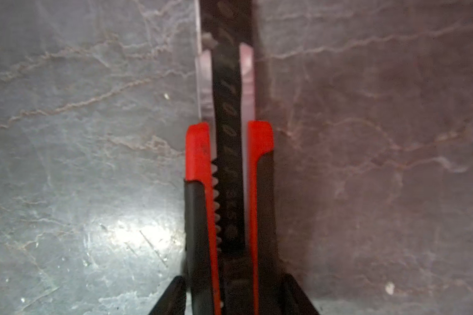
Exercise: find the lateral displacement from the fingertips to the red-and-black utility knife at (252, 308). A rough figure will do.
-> 1 cm right
